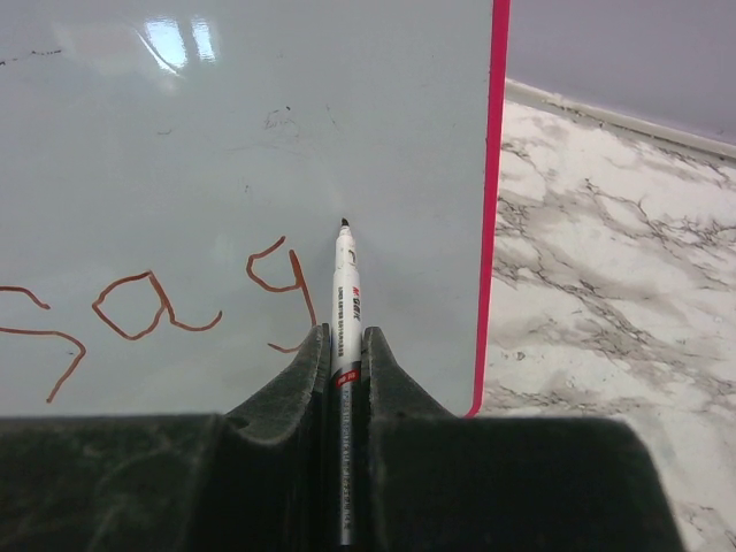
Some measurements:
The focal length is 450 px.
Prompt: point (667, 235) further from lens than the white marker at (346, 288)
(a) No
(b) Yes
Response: (b)

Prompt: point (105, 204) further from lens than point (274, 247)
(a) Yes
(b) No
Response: (b)

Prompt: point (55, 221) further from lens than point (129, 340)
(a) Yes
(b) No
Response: (b)

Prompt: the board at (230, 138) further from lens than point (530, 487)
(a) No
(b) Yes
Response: (b)

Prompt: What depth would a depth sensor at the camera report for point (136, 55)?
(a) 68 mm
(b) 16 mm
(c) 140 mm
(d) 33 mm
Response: (c)

